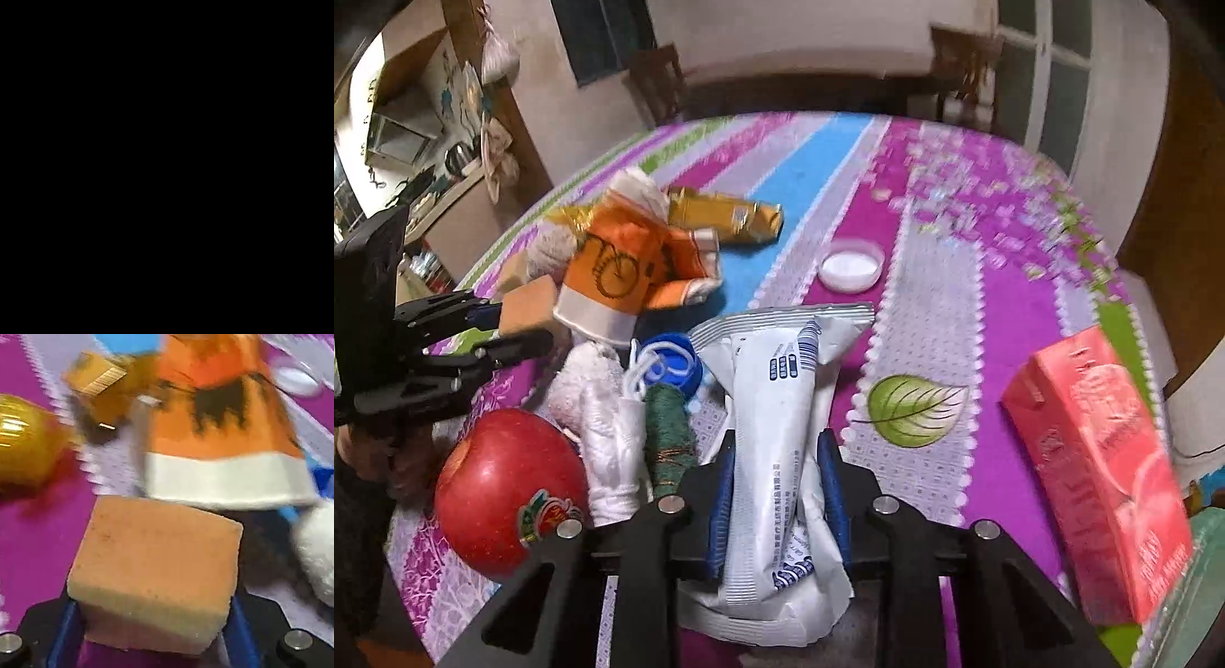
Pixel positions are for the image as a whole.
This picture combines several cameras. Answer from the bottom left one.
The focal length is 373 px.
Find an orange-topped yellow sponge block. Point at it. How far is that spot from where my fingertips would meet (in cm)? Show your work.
Where the fingertips would meet: pixel (153, 580), depth ≈ 13.1 cm
Orange-topped yellow sponge block: pixel (154, 573), depth ≈ 9.6 cm
Ahead = object depth - fingertip depth = 9.6 - 13.1 = -3.5 cm
Right of the fingertips ≈ 0.0 cm
Down from the fingertips ≈ -1.1 cm
Distance = √(ahead² + right² + down²) = √((-3.5)² + 0.0² + (-1.1)²) = 3.7 cm
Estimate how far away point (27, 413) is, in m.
0.166
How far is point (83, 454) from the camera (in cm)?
19.9
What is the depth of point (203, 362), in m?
0.138
